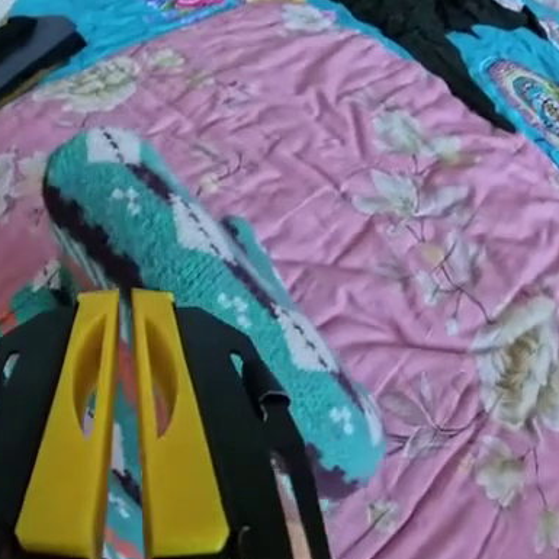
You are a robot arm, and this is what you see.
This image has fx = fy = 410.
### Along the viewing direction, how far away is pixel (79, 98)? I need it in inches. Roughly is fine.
Around 21 in.

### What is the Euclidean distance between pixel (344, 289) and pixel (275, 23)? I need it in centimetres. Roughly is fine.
Best guess: 55 cm.

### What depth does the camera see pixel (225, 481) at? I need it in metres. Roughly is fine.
Roughly 0.07 m.

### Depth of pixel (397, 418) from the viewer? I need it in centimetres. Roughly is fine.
39 cm.

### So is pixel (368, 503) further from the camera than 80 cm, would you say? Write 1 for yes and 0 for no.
0

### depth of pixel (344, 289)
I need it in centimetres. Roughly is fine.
I'd estimate 44 cm.

